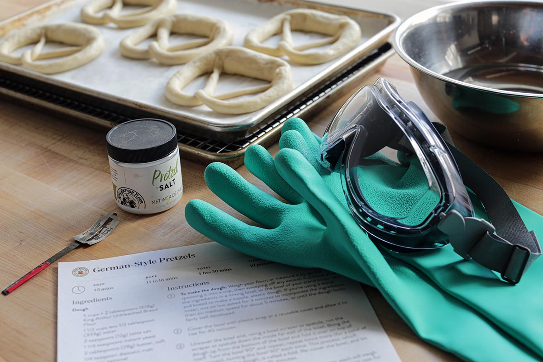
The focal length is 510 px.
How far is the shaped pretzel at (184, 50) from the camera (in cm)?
109.2
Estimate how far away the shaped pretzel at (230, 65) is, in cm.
92.0
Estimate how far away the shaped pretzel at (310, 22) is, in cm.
108.0
